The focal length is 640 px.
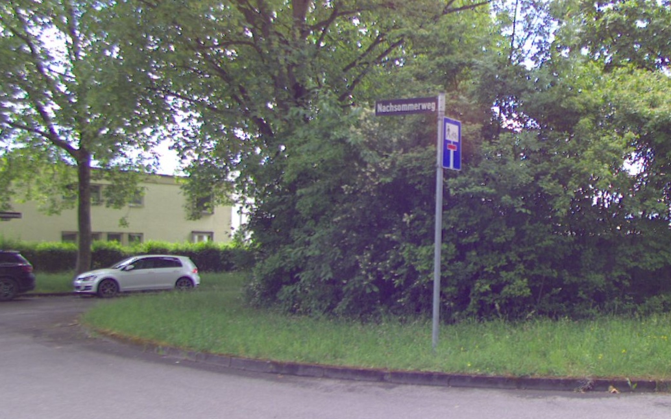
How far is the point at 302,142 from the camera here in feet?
39.3

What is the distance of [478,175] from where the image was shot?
30.6 feet

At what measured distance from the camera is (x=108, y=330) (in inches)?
479

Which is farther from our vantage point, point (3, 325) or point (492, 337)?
point (3, 325)

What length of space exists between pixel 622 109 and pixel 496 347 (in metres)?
4.68

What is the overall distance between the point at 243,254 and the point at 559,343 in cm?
883

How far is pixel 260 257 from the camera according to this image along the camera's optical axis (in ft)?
45.4

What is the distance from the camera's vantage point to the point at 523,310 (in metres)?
10.1

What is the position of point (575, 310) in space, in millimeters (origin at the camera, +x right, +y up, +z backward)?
(3992, -1613, -10238)

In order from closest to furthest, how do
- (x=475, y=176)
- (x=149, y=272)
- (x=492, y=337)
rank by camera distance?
1. (x=492, y=337)
2. (x=475, y=176)
3. (x=149, y=272)

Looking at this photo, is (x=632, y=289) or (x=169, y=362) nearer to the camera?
(x=169, y=362)

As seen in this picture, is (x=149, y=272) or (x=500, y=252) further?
(x=149, y=272)

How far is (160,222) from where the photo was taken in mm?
41121

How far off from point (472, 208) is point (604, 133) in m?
2.34

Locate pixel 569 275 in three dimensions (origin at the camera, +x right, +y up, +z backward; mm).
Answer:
(3764, -1024, -9938)

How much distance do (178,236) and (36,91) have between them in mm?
19186

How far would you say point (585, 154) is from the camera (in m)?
9.29

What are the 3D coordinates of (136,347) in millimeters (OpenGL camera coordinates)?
(-3148, -2140, -10784)

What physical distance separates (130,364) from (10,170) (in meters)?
23.9

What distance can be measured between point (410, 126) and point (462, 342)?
10.9 feet

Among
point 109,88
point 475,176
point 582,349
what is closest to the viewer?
point 582,349

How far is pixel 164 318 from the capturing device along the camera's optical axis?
11536 millimetres

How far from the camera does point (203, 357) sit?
9.22 meters
